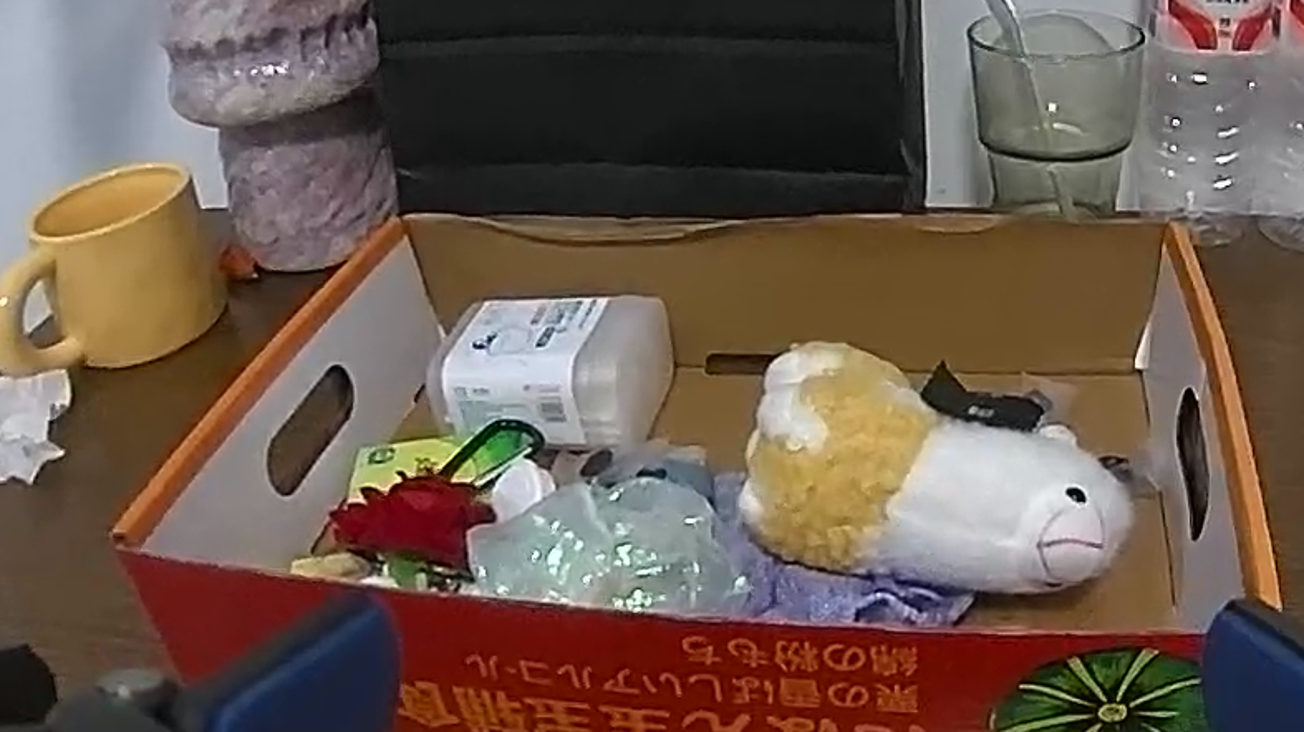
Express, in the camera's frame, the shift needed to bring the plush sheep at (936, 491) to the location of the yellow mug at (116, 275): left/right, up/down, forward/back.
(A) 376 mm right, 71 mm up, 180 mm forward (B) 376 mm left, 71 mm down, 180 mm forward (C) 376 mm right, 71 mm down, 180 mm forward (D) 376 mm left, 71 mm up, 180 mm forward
(D) 376 mm left, 71 mm up, 180 mm forward
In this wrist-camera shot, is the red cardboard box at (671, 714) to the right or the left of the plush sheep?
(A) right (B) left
(B) left
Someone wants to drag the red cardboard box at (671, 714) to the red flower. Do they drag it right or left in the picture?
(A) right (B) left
(B) left
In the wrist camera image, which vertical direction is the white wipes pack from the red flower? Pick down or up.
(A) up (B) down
(A) up
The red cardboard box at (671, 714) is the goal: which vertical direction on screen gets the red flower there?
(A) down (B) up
(A) down
